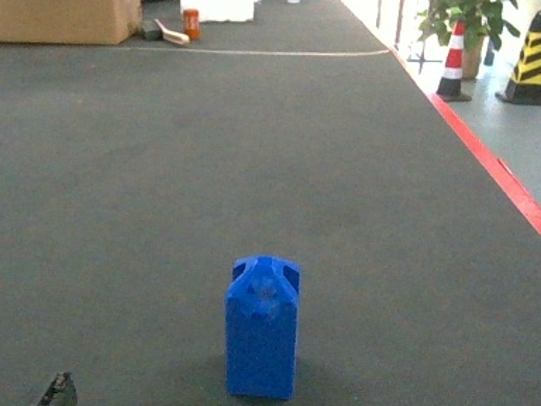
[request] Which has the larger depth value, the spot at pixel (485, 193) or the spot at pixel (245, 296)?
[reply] spot at pixel (485, 193)
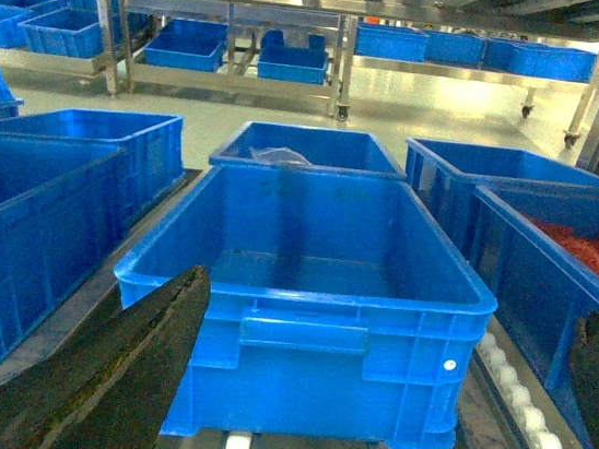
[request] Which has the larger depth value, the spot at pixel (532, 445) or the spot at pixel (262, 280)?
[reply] spot at pixel (262, 280)
